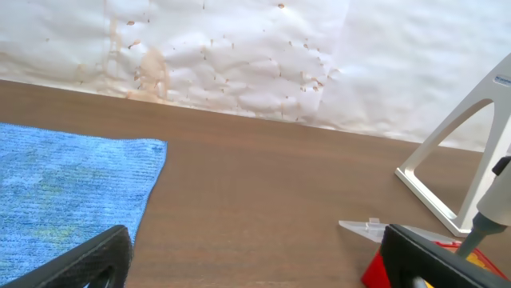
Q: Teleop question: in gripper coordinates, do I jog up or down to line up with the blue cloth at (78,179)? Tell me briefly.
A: Move the gripper down.
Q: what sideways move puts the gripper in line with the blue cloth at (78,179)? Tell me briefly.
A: 9.3 inches left, roughly.
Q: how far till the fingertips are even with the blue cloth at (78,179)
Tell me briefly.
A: Approximately 7.6 inches.
